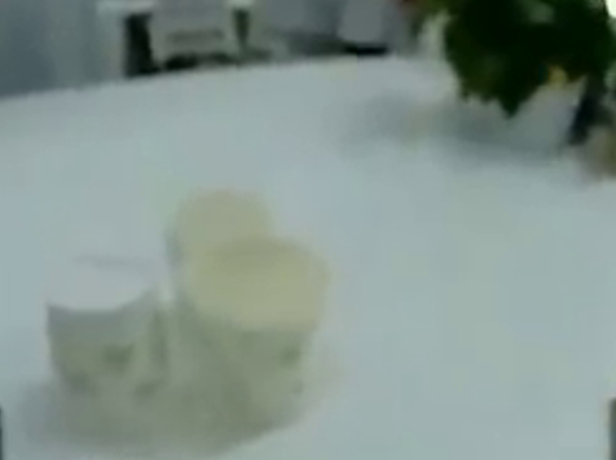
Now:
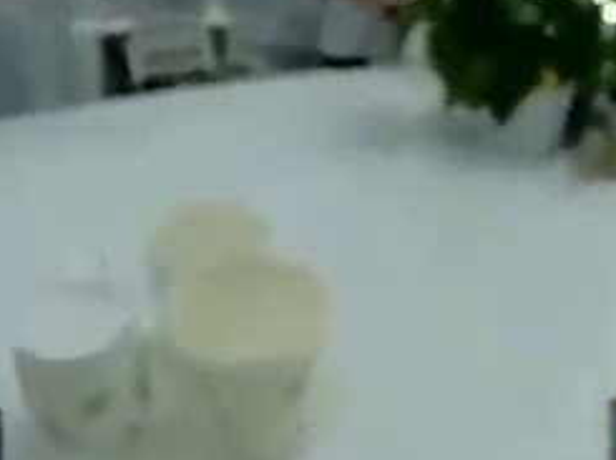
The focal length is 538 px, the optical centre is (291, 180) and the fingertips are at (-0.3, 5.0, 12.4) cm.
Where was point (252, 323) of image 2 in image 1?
[261, 295]
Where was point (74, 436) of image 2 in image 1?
[96, 385]
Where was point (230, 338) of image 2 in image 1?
[240, 307]
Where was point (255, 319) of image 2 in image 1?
[264, 291]
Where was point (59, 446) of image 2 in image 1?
[80, 396]
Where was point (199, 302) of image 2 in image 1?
[212, 276]
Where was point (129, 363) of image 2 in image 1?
[148, 328]
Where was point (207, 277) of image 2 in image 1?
[220, 256]
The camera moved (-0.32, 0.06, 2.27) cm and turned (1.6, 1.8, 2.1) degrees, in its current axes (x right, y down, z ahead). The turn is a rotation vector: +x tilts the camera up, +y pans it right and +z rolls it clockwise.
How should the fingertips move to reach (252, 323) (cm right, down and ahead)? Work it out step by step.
In image 1: (261, 295)
Lens distortion: too large to triangulate
Estimated depth ≈ 22.0 cm
Right of the camera ≈ -1.6 cm
Down from the camera ≈ 6.0 cm
Offset = (right, down, depth) − fingertips = (-1.6, 6.0, 22.0) − (-0.3, 5.0, 12.4) = (-1.3, 1.0, 9.6) cm
Between the fingers? no
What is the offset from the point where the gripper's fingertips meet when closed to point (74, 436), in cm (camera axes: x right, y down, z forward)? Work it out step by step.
In image 1: (96, 385)
Lens distortion: too large to triangulate
Estimated depth ≈ 20.0 cm
Right of the camera ≈ -9.4 cm
Down from the camera ≈ 11.1 cm
Offset = (right, down, depth) − fingertips = (-9.4, 11.1, 20.0) − (-0.3, 5.0, 12.4) = (-9.1, 6.1, 7.6) cm
Between the fingers? no
